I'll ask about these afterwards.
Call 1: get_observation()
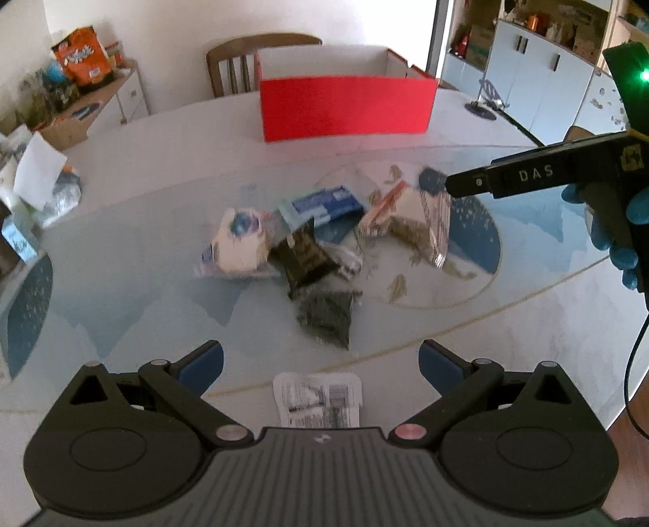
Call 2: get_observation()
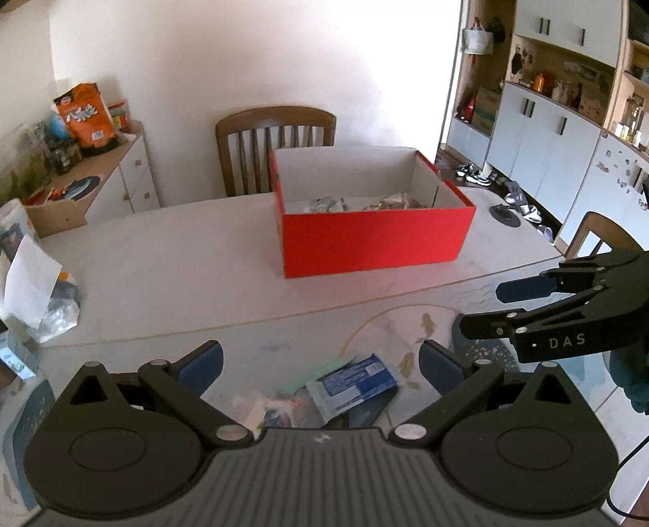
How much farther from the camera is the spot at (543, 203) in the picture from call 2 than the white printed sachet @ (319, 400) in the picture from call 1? 168.5 centimeters
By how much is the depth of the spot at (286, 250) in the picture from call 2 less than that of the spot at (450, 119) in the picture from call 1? 15.2 centimeters
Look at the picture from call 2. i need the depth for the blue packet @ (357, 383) 30.1 centimeters
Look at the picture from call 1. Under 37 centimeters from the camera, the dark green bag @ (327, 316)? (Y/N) Y
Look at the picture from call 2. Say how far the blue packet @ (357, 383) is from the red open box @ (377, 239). 19.3 centimeters
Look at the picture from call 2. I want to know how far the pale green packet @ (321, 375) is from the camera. 31.7 centimeters
